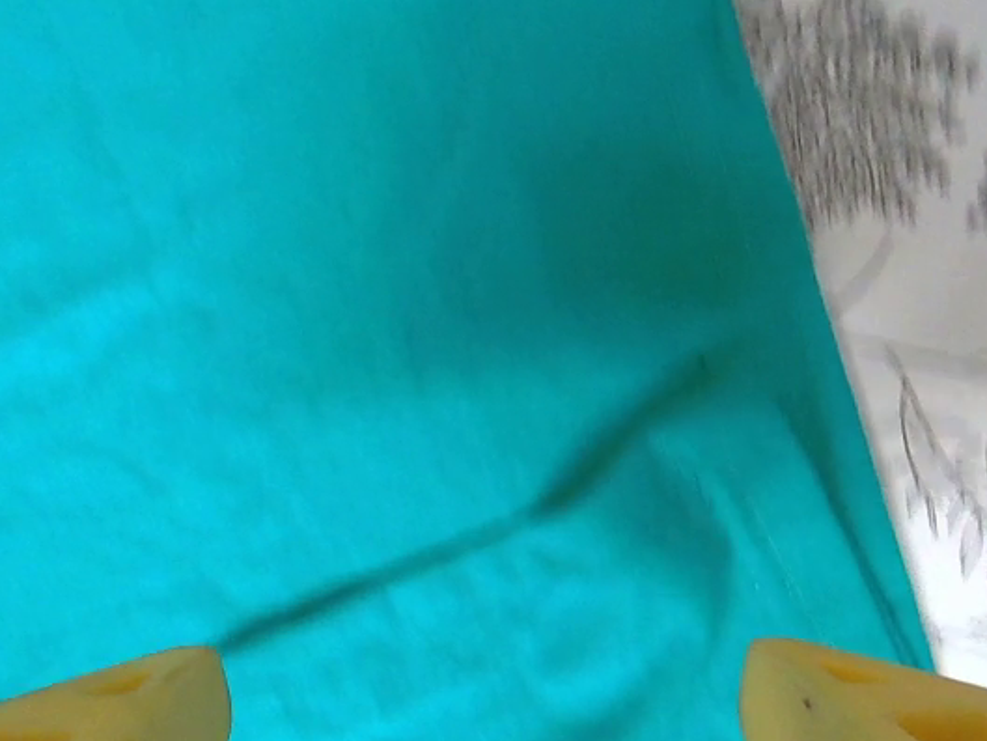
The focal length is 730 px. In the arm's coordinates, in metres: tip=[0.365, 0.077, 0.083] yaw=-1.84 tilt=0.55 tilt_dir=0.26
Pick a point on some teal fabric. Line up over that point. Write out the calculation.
Teal fabric: at (351, 329)
Spot straight below the gripper: (572, 569)
Gap right in the picture ≈ -0.051 m
Gap up in the picture ≈ 0.056 m
Picture right, in the arm's axes = (cos(yaw), sin(yaw)) = (cos(-1.84), sin(-1.84)) = (-0.266, -0.964)
Picture up, in the arm's axes = (-sin(yaw), cos(yaw)) = (0.964, -0.266)
Move = gap right × picture right + gap up × picture up = -0.051 × (-0.266, -0.964) + 0.056 × (0.964, -0.266) = (0.068, 0.034) m
Target = tip + move = (0.365, 0.077) + (0.068, 0.034) = (0.433, 0.111) m
Length of the move = √(0.068² + 0.034²) = 0.076 m
Lined up before moving (within 0.02 m)? 0.076 ≥ 0.02, so no
